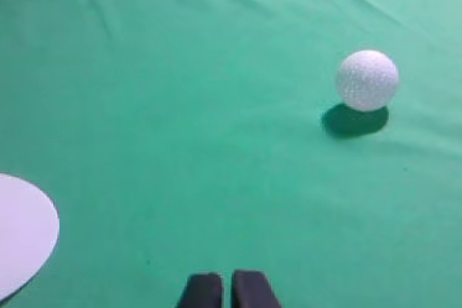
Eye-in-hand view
the white dimpled ball at (368,79) width:
0.04 metres.
the white dimpled ball at (368,79) depth:
0.38 metres.
